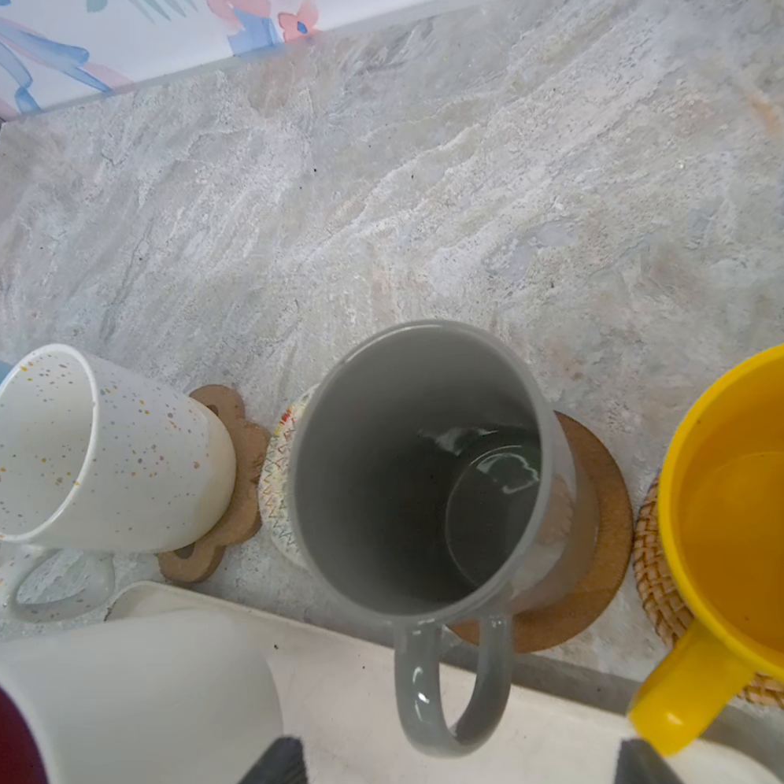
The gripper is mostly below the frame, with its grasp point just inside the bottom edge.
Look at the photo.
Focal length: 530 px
the grey mug near (444, 510) left-right offset from the jaws - left by 0.4 cm
the rattan coaster near (664, 605) left-right offset from the jaws - right by 8.9 cm
the brown disc coaster near (549, 625) left-right offset from the jaws - right by 4.2 cm
forward gap from the jaw tips along the gripper's axis to the grey mug near (444, 510) - 15.4 cm
approach-axis distance from the gripper tips to the rattan coaster near (664, 605) - 11.1 cm
the brown disc coaster near (549, 625) depth value - 23.3 cm
